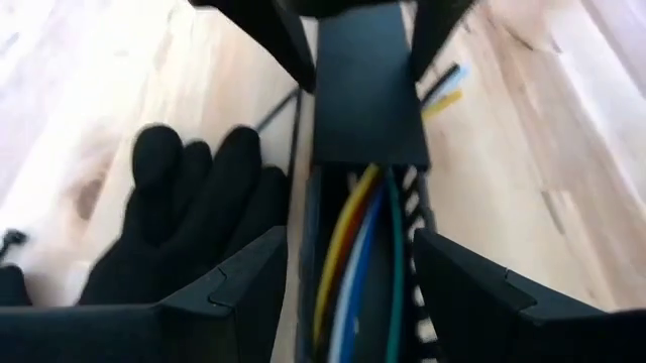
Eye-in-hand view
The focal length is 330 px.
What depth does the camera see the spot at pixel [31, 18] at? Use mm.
239 millimetres
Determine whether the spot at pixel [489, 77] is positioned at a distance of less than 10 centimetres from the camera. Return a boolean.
false
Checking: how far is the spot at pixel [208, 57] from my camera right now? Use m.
0.229 metres
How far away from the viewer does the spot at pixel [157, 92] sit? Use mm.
211 millimetres
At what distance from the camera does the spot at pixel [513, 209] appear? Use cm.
18.2 centimetres
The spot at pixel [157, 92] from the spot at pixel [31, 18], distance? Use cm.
12.8 centimetres
